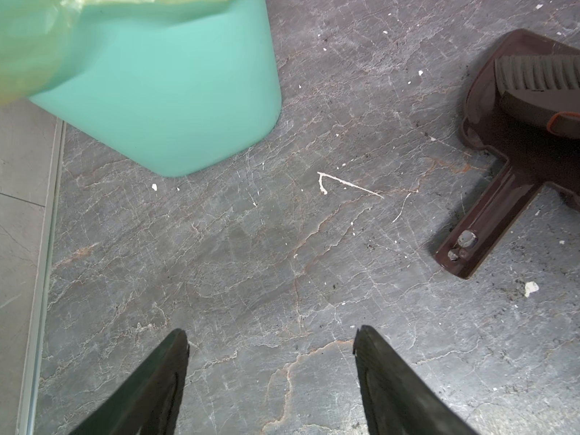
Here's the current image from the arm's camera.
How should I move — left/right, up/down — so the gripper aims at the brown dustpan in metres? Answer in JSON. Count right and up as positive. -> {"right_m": 0.248, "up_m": 0.027}
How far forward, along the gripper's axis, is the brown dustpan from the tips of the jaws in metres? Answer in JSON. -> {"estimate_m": 0.137}
